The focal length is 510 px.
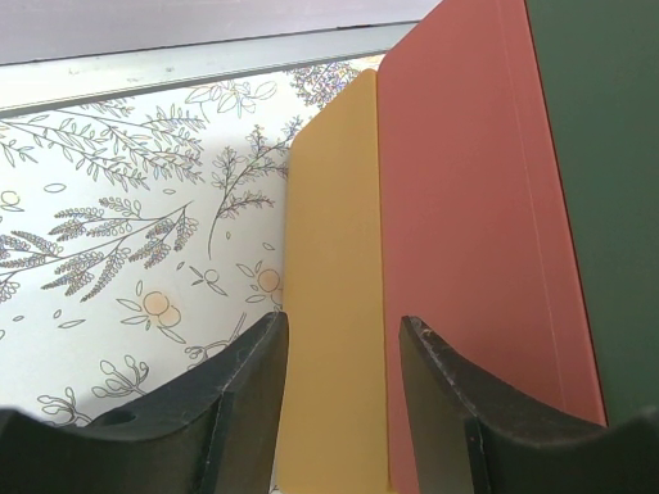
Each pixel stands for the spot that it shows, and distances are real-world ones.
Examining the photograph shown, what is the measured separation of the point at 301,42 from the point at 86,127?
0.589 ft

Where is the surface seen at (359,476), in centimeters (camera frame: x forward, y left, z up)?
(17.2, -1.0, -8.0)

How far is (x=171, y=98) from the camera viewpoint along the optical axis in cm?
25.5

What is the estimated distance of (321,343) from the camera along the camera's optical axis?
0.206m

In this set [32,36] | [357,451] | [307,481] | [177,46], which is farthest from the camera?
[177,46]

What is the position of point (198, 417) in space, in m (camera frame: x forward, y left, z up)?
(0.072, 0.019, -0.024)

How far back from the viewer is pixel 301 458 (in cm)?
20.2

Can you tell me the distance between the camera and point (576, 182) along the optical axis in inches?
4.83

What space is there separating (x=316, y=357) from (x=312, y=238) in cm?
5.6

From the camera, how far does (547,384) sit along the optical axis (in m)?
0.118

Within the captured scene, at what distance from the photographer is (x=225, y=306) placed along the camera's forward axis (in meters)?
0.234

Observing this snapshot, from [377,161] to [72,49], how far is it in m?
0.159

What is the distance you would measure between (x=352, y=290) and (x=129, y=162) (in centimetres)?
11.8

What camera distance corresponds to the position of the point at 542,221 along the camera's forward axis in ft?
0.424

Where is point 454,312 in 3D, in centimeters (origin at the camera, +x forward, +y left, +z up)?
(15.0, -3.8, -2.0)

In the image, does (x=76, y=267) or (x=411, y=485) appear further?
(x=76, y=267)

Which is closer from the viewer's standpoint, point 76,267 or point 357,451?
point 357,451

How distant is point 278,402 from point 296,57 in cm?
27.3

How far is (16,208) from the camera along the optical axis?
0.196m

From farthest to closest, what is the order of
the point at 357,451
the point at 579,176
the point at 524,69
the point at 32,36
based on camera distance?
the point at 32,36
the point at 357,451
the point at 524,69
the point at 579,176

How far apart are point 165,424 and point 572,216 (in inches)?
4.06

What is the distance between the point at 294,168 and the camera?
267 millimetres

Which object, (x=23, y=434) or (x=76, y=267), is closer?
(x=23, y=434)
